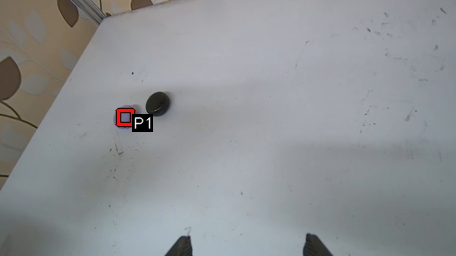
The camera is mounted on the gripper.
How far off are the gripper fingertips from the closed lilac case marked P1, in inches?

16

